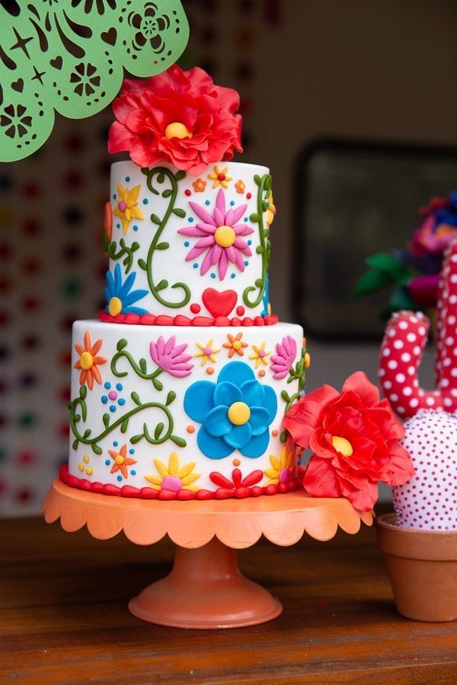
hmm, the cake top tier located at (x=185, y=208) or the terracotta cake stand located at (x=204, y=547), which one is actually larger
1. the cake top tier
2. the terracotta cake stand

2.

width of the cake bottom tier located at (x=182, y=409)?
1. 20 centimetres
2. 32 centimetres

1.

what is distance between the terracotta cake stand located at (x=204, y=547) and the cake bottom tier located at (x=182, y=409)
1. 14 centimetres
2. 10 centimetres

1.

